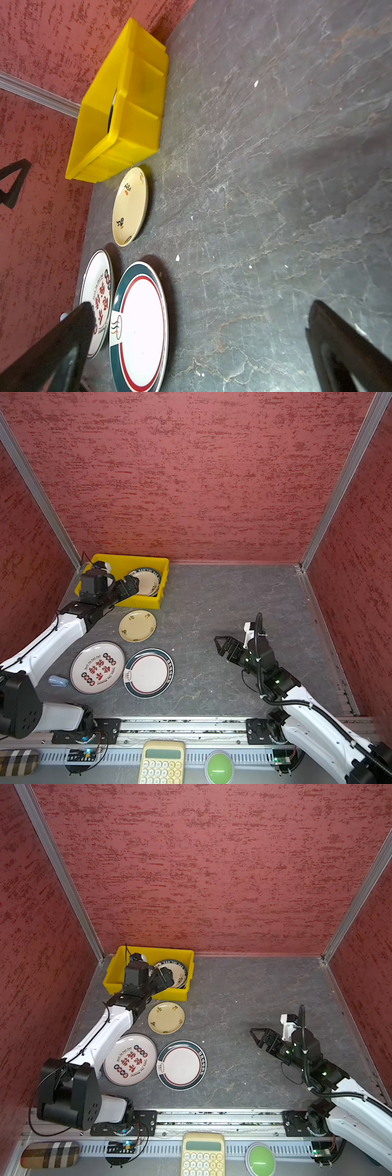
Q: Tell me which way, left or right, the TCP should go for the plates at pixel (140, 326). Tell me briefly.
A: Left!
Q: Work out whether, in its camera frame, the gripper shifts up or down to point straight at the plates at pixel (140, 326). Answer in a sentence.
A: Move down in the image.
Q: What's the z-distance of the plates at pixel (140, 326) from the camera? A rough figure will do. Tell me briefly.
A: Somewhere near 14 inches.
